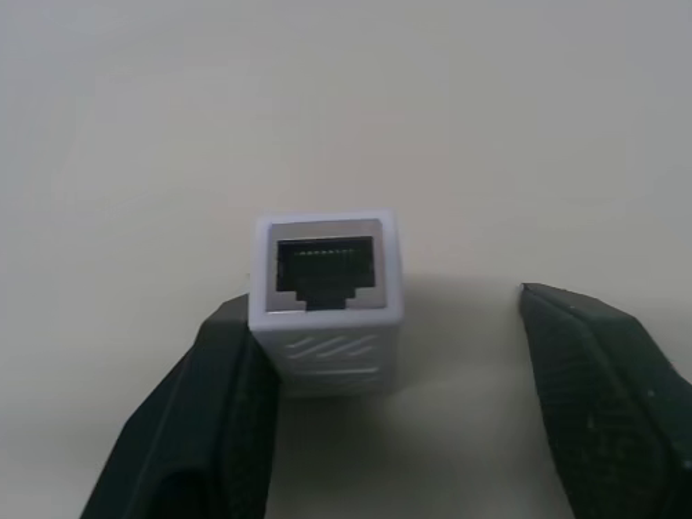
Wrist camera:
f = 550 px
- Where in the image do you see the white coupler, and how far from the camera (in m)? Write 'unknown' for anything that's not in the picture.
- (329, 301), 0.074 metres
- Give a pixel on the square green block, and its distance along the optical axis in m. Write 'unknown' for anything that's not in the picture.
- unknown
